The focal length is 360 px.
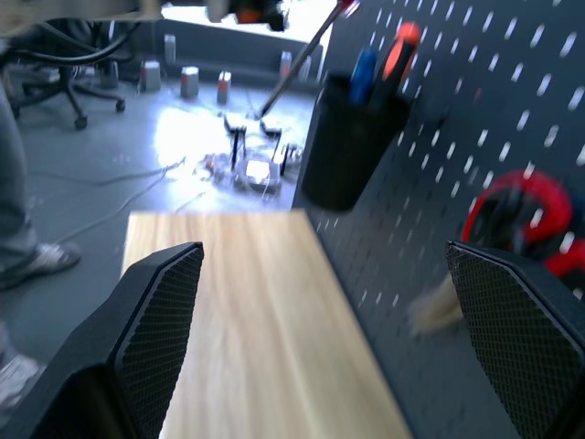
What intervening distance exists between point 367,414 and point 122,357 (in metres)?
0.360

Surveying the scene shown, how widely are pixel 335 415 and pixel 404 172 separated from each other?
24.7 centimetres

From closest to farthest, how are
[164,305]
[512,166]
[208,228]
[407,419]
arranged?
[164,305] < [512,166] < [407,419] < [208,228]

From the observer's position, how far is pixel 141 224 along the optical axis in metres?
0.521

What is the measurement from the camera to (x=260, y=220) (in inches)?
22.97

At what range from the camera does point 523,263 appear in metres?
0.078

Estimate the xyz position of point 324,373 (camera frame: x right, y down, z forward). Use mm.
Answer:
(39, 166, 385)

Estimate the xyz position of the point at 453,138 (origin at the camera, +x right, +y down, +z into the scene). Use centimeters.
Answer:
(13.2, -6.4, 28.5)

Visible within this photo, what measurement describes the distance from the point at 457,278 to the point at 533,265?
0.025 metres

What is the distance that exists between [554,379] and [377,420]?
33.9 cm

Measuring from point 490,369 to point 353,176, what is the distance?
0.802ft

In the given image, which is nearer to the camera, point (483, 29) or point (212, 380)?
point (483, 29)

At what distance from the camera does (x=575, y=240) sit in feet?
0.631

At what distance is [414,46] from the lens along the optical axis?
0.852 ft

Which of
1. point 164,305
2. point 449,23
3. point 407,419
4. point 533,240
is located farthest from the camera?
point 407,419

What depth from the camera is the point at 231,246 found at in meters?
0.524

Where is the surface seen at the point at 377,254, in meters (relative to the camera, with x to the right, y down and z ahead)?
(0.100, 0.040, 0.404)

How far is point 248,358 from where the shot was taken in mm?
385

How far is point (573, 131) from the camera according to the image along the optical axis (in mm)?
201

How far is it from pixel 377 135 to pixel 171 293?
0.248 metres

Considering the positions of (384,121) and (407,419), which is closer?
(384,121)

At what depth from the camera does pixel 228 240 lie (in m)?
0.531

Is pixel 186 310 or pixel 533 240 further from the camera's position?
pixel 533 240
